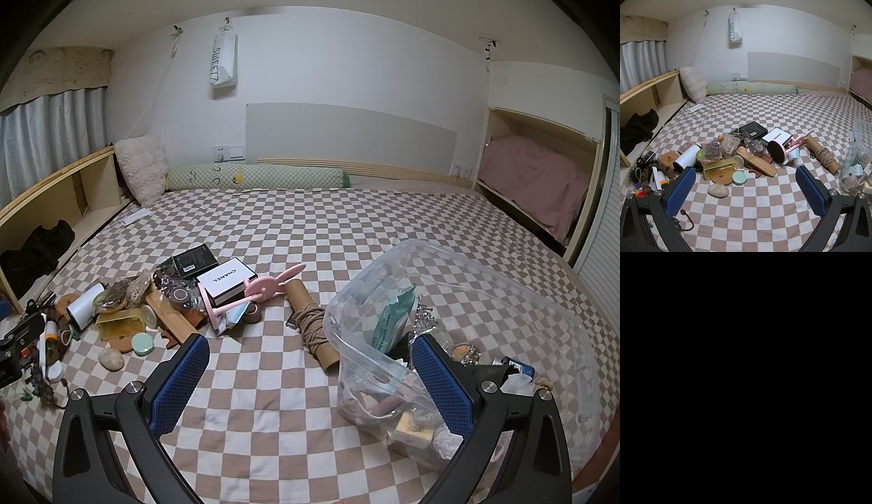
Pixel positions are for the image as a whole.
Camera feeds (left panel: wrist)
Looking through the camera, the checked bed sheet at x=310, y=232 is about 30 inches away.
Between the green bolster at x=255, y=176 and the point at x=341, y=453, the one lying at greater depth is the green bolster at x=255, y=176.
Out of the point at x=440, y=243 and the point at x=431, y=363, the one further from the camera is the point at x=440, y=243.
